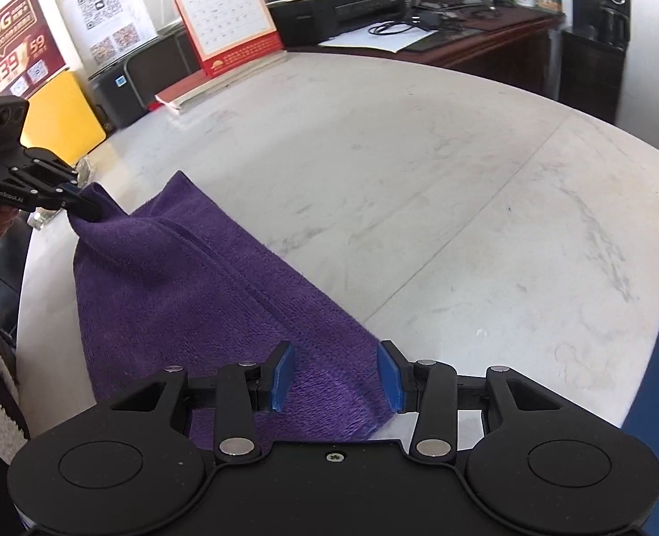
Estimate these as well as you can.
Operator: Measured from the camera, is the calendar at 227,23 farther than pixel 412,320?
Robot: yep
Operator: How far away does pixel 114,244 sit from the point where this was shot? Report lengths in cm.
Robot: Roughly 23.7 centimetres from the viewpoint.
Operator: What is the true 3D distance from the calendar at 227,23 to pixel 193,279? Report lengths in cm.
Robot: Approximately 58.3 centimetres.
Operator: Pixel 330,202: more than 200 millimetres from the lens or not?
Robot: yep
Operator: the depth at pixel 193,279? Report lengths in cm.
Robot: Around 22.9 centimetres.
